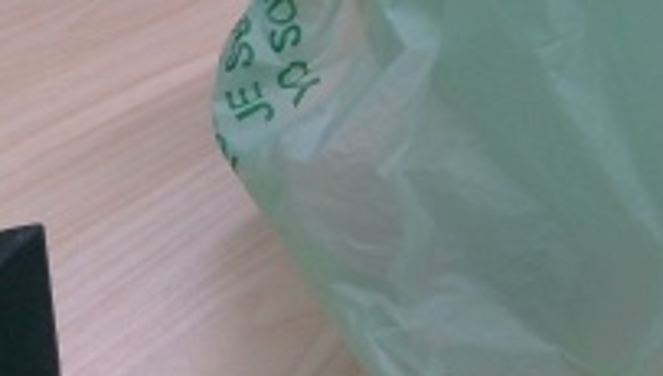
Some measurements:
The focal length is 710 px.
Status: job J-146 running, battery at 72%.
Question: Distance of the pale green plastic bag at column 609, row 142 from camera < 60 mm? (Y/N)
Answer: N

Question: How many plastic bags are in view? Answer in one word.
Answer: One

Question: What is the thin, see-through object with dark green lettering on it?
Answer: It is a plastic bag.

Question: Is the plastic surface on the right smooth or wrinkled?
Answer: It is wrinkled, with creases running across it.

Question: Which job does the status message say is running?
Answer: The running job is J-146.

